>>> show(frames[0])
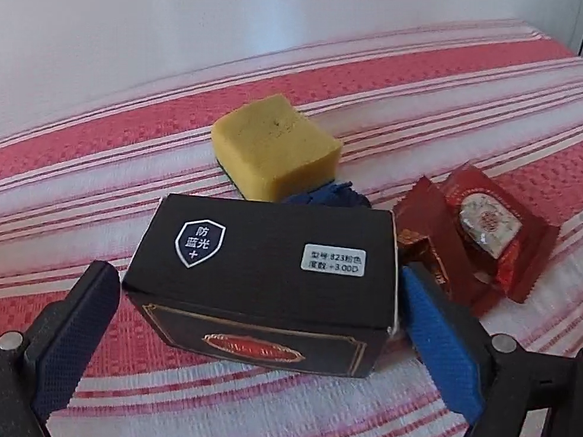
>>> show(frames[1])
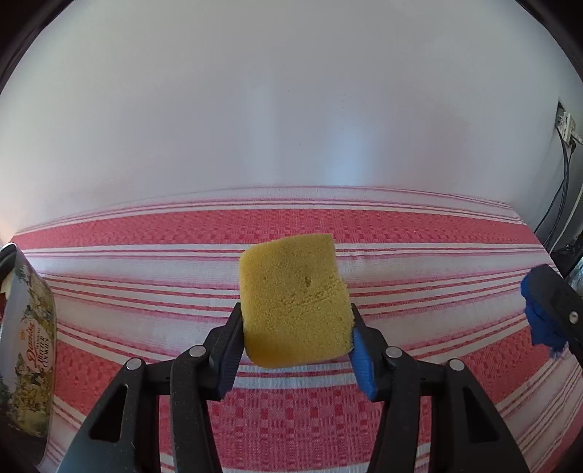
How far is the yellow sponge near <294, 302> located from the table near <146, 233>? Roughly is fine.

roughly 19 cm

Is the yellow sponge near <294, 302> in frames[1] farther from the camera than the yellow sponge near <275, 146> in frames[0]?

no

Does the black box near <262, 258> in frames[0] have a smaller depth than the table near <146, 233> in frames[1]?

yes

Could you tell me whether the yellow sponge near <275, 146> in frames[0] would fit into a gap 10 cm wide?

yes

